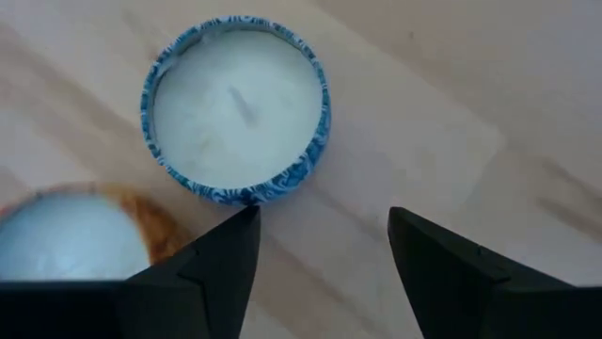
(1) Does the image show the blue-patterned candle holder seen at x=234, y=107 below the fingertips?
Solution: No.
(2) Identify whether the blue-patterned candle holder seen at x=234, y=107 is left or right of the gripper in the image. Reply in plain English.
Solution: In the photo, the blue-patterned candle holder seen at x=234, y=107 is found to the left of the gripper.
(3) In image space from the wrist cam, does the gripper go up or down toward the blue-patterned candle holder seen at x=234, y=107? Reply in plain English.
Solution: To face the blue-patterned candle holder seen at x=234, y=107 head-on, the arm should shift in its camera frame up.
